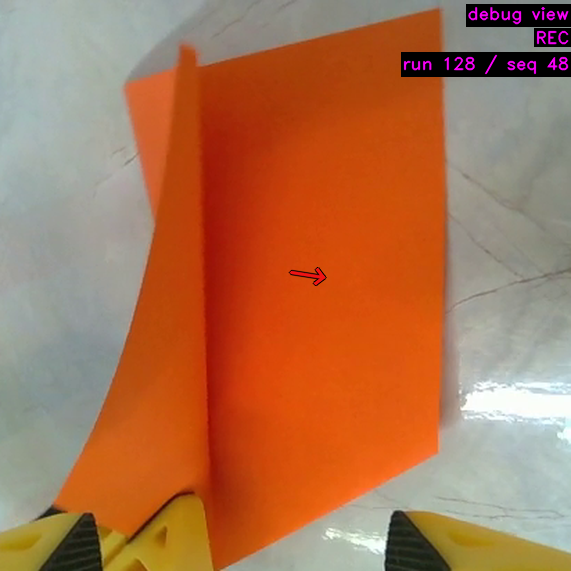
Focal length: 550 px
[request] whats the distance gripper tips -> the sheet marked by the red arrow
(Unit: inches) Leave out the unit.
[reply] 2.8
